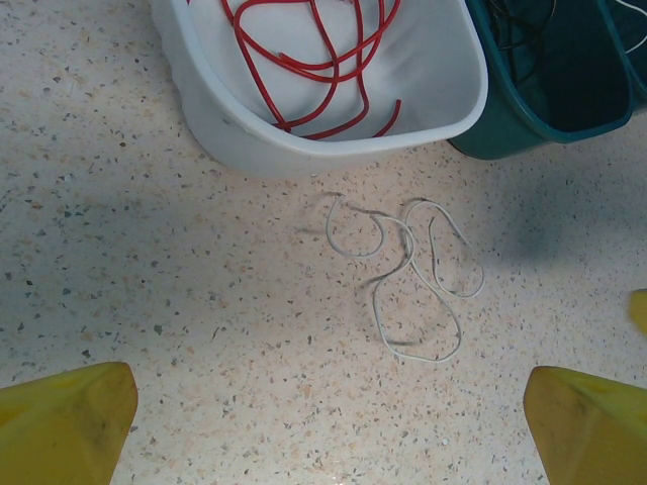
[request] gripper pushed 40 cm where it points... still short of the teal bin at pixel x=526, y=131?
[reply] No.
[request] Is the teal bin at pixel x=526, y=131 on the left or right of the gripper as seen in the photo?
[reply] right
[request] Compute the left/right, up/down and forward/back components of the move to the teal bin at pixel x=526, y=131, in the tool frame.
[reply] Right: 11.7 cm, up: 2.5 cm and forward: 17.4 cm.
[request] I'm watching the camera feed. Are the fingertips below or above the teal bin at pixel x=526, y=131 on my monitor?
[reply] Below.
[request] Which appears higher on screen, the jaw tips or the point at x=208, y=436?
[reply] The jaw tips.
